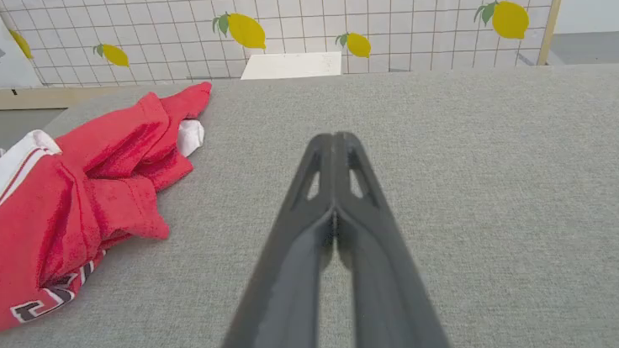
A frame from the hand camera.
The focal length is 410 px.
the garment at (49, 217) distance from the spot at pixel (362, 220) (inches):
9.1
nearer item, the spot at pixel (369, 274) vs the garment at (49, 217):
spot at pixel (369, 274)
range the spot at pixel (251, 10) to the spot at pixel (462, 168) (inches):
28.6
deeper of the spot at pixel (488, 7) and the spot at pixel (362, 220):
spot at pixel (488, 7)
